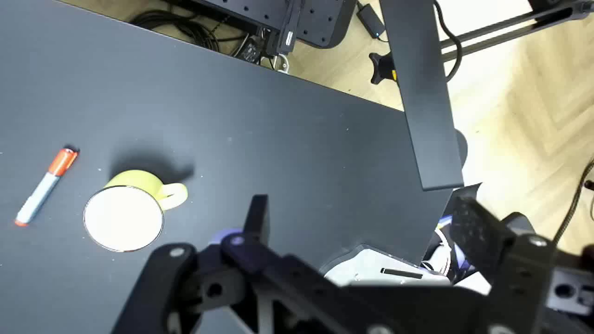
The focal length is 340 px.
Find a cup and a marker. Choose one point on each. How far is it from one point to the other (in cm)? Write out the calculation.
Cup: pixel (125, 218), depth: about 44.4 cm
Marker: pixel (45, 188), depth: about 48.0 cm
Offset across the image: about 13.6 cm
Depth offset = 48.0 - 44.4 = 3.6 cm
Straight-line distance = sqrt(offset across the image^2 + depth offset^2) = sqrt(13.6^2 + 3.6^2) = 14.1 cm
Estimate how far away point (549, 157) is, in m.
1.718
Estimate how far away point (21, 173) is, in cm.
47.6
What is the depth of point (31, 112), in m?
0.456
